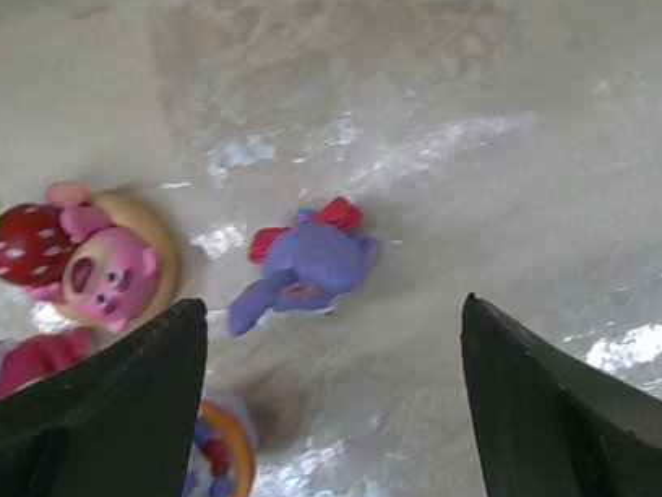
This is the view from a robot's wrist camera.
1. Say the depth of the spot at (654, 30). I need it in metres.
0.226 metres
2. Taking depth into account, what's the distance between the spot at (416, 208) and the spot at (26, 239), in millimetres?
141 millimetres
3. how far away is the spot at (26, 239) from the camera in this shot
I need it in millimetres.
222 millimetres
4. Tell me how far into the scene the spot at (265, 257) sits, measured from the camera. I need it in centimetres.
22.9 centimetres
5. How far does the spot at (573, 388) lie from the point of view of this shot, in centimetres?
9.2 centimetres
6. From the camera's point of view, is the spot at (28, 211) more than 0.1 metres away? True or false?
true
